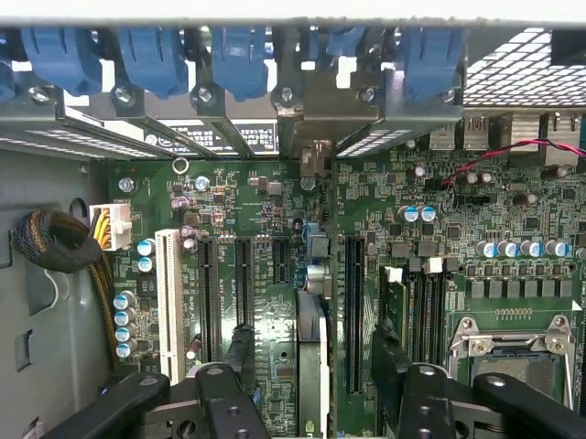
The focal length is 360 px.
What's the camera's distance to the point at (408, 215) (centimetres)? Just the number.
19.6
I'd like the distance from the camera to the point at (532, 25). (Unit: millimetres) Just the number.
51
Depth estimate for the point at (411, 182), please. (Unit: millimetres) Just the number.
202
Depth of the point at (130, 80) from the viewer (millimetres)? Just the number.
79
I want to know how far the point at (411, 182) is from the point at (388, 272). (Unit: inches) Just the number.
2.1
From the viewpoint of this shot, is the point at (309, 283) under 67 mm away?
No
